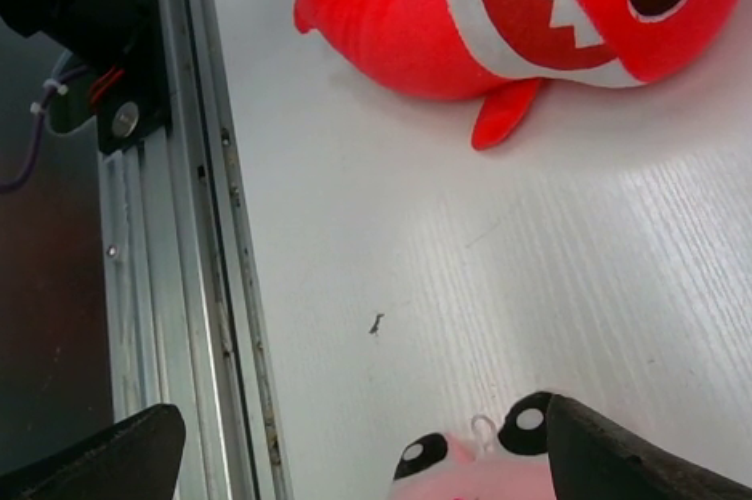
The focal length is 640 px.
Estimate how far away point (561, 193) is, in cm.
30.1
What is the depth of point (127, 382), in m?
0.42
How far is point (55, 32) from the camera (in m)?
0.46
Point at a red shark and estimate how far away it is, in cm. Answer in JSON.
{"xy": [494, 21], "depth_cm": 26.4}
